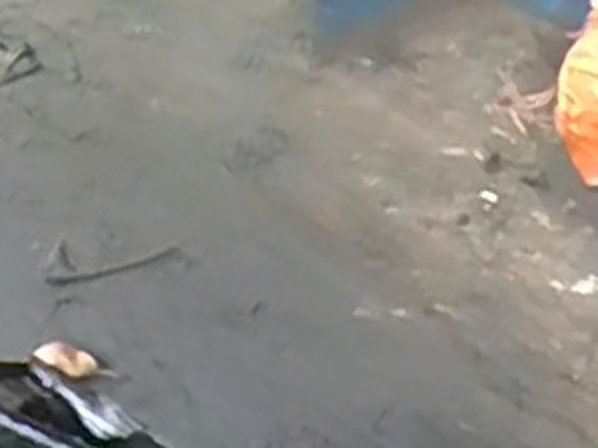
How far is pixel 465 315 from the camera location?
1044 mm

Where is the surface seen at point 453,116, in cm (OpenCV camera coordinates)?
(15.8, -11.0, 126.6)

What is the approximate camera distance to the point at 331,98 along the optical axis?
1273mm

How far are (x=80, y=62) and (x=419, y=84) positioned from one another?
1.180 feet

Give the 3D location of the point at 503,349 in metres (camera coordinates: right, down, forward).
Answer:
(0.170, 0.104, 1.011)

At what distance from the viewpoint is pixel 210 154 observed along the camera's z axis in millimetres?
1192

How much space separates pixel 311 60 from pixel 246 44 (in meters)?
0.09

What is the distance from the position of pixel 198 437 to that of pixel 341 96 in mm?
478

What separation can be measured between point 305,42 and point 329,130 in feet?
0.39

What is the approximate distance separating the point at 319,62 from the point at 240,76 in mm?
84

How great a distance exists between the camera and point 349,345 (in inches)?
39.60

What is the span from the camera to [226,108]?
4.117 feet

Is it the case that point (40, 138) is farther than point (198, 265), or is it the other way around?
point (40, 138)

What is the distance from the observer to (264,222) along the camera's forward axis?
1129 mm

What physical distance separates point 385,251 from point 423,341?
0.405 ft

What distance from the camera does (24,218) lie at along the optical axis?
1.12m

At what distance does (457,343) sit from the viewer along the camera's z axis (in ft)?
3.32

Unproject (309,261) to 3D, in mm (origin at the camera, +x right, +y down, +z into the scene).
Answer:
(10, 33, 1085)

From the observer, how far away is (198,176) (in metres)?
1.17
